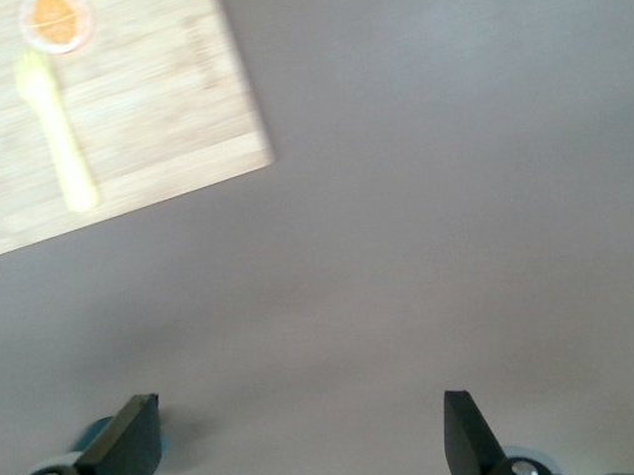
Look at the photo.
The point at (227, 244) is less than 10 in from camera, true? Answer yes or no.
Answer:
no
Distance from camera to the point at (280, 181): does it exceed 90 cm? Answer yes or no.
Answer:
no
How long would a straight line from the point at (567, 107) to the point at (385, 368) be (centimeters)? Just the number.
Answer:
33.6
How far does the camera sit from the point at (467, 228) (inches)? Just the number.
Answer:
19.8
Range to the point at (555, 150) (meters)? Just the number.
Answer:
0.483
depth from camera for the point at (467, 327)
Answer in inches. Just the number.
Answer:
20.9
